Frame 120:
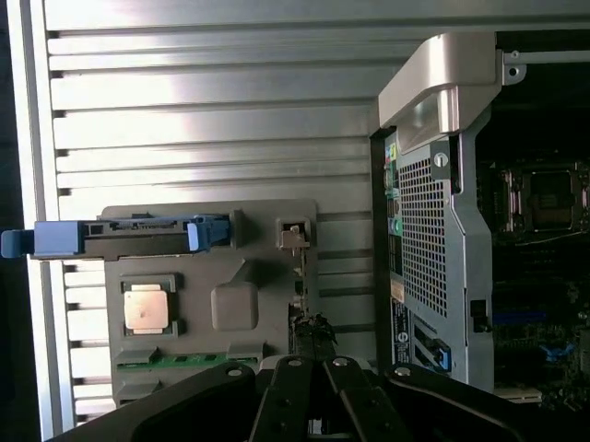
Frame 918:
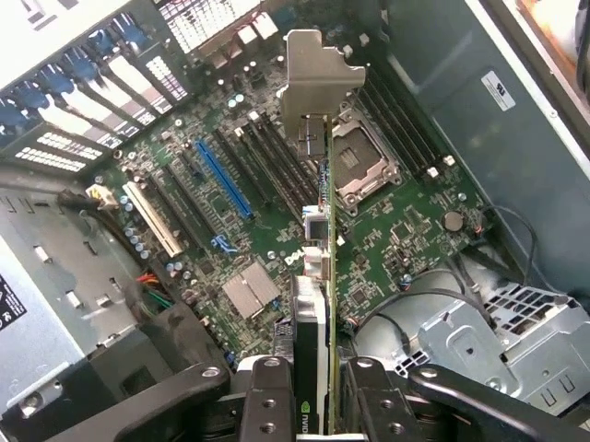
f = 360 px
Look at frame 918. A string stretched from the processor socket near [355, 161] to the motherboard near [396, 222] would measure 8 centimeters.
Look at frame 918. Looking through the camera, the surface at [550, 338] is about 29 centimeters away.
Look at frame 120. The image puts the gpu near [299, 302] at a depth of 31 centimeters.
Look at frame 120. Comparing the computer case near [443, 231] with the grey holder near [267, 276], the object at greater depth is the grey holder.
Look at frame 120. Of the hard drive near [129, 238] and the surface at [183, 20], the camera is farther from the surface at [183, 20].
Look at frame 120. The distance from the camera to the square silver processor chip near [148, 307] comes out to 35 centimeters.
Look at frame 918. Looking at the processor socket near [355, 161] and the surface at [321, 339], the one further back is the processor socket near [355, 161].
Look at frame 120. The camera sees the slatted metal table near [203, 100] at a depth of 37 centimeters.
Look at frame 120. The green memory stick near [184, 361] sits 36 centimeters from the camera.
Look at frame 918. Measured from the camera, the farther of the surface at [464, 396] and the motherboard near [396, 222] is the motherboard near [396, 222].
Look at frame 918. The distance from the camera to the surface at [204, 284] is 37 centimeters.
